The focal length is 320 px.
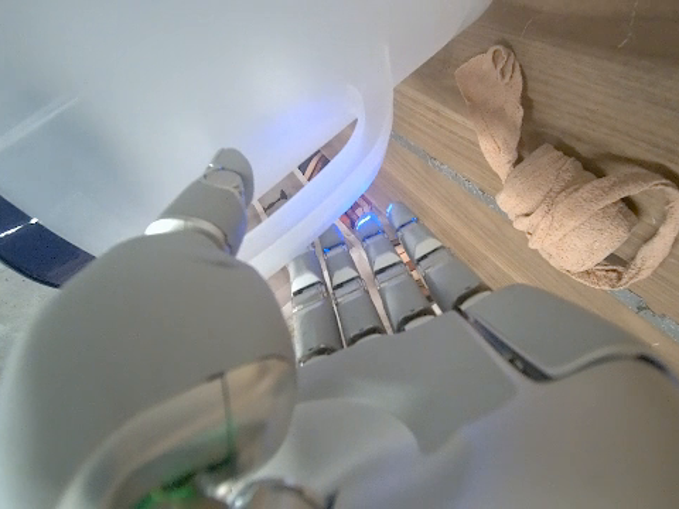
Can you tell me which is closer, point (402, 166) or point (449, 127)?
point (449, 127)

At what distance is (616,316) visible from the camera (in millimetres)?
262

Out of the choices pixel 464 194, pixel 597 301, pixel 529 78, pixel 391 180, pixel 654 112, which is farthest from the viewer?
pixel 391 180

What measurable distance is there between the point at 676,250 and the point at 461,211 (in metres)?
0.226

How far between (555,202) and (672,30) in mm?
87

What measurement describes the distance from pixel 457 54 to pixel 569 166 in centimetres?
12.6

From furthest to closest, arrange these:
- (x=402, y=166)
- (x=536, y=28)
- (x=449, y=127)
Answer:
1. (x=402, y=166)
2. (x=449, y=127)
3. (x=536, y=28)

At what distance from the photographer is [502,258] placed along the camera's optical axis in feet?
1.227

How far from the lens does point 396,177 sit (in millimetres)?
530

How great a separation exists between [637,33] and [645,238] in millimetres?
118

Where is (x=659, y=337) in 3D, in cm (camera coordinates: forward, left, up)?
(23.4, -25.4, -6.0)

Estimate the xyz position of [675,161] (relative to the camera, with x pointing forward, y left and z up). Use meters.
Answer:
(0.162, -0.184, 0.047)

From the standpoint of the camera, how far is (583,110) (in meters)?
0.192

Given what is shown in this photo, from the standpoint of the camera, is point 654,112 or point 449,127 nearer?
point 654,112

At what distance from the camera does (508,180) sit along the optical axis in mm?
221

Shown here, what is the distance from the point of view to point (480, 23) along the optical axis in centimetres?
22.3

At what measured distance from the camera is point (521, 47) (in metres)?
0.205

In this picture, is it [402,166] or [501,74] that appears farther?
[402,166]

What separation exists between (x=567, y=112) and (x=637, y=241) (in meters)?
0.095

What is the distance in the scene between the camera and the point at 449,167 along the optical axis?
0.368 m

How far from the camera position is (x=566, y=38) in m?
0.179

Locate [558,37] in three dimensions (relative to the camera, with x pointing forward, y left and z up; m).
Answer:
(0.182, -0.130, 0.118)

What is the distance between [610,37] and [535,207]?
0.293 ft
